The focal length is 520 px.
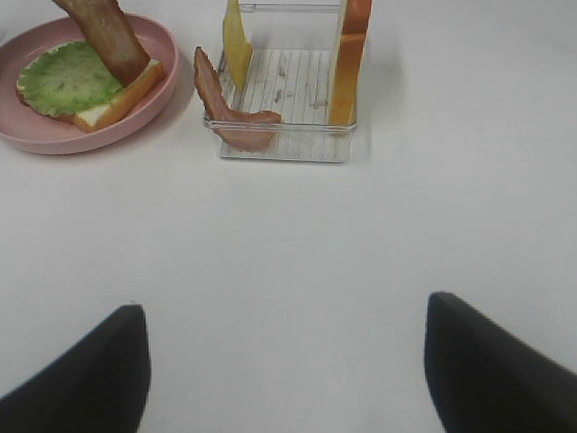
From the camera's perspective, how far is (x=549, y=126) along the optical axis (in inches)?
19.33

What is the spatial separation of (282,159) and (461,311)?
0.375 meters

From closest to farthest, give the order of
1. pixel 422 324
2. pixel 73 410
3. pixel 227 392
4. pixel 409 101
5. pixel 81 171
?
pixel 73 410 → pixel 227 392 → pixel 422 324 → pixel 81 171 → pixel 409 101

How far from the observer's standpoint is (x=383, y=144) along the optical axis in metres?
0.483

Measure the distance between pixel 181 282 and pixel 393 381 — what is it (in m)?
0.170

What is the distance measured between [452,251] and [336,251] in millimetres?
90

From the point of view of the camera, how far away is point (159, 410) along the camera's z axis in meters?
0.343

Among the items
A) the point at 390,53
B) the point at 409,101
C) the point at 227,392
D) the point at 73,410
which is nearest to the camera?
the point at 73,410

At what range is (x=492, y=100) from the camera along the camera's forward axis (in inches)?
20.29

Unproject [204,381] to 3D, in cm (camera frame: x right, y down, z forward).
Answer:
(-5.7, 11.1, 35.4)

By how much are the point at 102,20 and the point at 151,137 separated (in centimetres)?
11.2

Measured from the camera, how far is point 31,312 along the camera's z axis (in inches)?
15.31

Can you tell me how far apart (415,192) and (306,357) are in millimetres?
175

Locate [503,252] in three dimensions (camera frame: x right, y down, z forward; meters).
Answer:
(0.166, 0.027, 0.408)

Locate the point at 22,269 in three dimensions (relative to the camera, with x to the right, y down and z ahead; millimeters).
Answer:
(-211, 41, 412)

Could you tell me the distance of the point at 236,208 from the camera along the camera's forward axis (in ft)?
1.451

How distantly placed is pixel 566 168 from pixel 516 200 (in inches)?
2.45

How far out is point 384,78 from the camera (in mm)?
542

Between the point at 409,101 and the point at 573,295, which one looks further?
the point at 409,101

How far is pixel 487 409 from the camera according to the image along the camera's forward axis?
0.093 meters

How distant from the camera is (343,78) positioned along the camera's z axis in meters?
0.441

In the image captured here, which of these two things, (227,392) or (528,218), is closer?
(227,392)

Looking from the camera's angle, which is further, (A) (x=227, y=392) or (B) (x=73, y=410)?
(A) (x=227, y=392)
